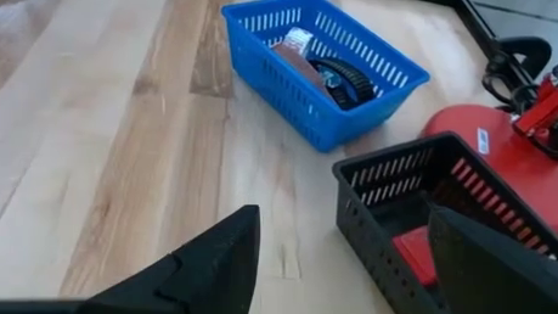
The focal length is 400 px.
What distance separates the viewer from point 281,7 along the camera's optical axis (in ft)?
1.236

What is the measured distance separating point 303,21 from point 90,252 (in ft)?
0.946

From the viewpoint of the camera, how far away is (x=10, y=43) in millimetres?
342

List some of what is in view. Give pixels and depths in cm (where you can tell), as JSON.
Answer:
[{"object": "red block", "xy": [417, 253], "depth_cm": 24.7}, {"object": "black tray", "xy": [455, 203]}, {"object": "blue tray", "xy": [283, 82], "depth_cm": 30.8}]

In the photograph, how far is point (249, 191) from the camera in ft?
0.923

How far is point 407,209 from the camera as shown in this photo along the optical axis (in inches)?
11.47

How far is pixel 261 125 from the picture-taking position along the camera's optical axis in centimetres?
33.0

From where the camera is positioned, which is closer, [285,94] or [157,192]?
[157,192]

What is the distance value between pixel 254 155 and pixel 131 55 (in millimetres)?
154

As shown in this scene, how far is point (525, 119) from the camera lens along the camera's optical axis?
28.8 cm

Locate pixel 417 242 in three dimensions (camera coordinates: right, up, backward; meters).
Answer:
(0.091, -0.056, -0.253)

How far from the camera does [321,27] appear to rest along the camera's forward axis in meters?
0.398

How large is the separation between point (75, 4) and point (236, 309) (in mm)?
410

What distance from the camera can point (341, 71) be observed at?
1.145ft

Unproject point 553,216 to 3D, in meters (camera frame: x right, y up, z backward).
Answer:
(0.208, -0.045, -0.283)

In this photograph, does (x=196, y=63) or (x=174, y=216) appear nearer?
(x=174, y=216)

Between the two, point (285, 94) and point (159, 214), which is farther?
point (285, 94)

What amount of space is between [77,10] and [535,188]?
44.2 centimetres
